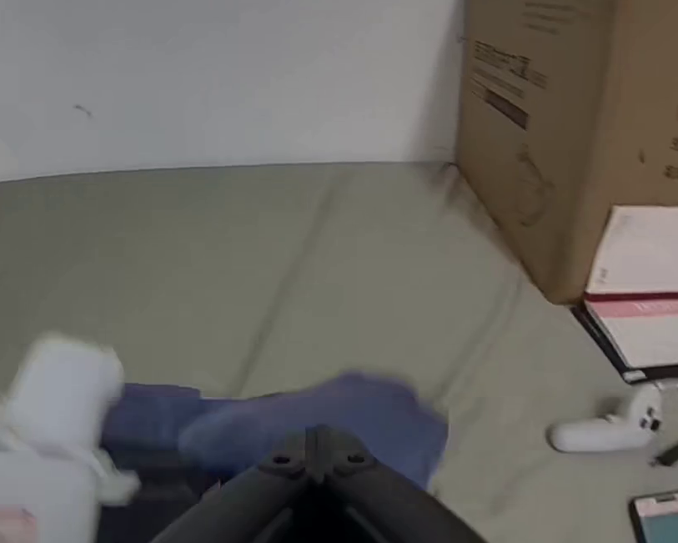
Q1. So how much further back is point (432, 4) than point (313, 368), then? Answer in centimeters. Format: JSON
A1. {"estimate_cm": 42.1}

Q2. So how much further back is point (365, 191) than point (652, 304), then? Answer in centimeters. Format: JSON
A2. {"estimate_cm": 36.3}

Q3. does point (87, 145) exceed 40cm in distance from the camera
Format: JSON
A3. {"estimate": true}

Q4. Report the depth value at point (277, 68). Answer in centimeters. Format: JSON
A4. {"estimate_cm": 100.6}

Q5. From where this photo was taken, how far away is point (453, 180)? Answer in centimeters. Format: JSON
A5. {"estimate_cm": 103.8}

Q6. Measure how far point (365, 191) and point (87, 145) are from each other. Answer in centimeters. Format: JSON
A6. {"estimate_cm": 71.6}

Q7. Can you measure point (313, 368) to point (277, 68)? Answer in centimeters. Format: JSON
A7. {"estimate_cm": 75.1}

